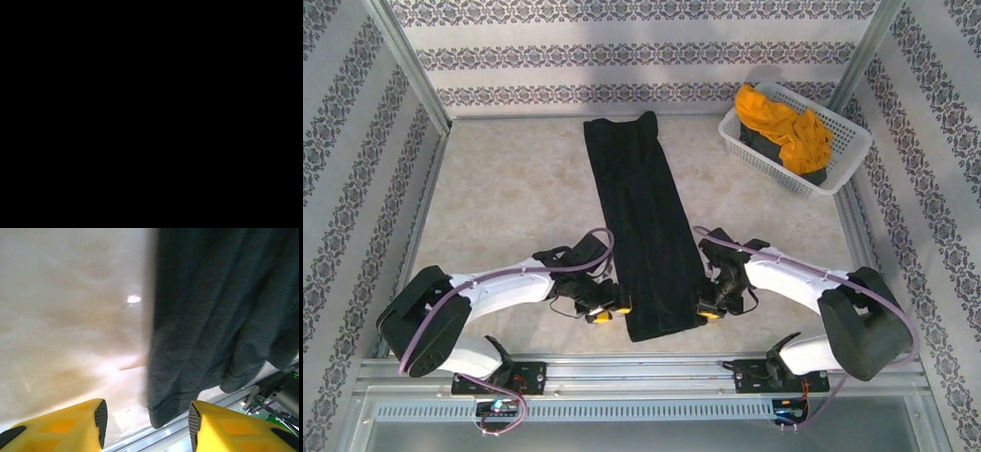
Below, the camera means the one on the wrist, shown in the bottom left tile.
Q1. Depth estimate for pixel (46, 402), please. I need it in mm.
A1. 92 millimeters

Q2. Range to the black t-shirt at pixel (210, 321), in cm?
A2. 11.4 centimeters

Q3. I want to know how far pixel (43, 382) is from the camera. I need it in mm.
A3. 84 millimeters

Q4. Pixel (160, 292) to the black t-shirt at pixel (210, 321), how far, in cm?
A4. 4.4 centimeters

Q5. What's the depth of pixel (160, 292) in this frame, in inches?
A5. 3.4 inches

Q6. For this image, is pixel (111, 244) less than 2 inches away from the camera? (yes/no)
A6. No

